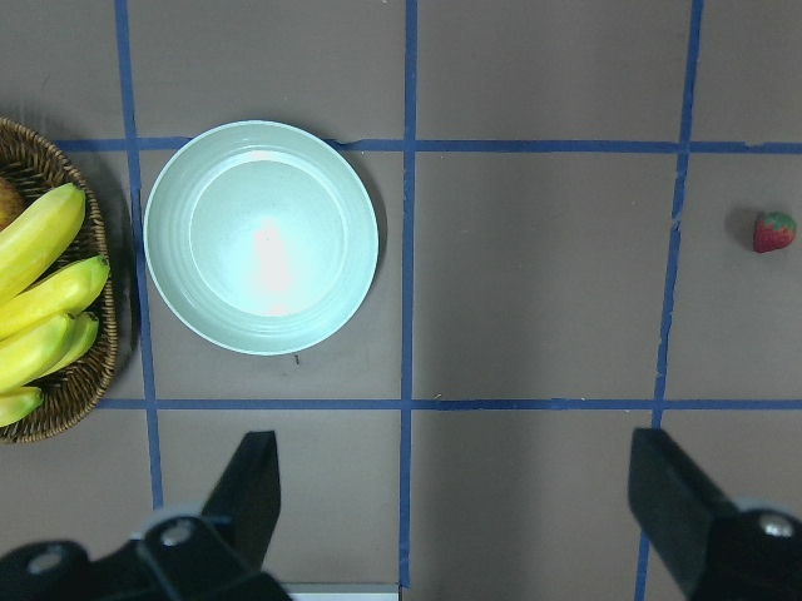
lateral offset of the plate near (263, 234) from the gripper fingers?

0.147 meters to the left, roughly.

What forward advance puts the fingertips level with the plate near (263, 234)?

Approx. 0.358 meters.

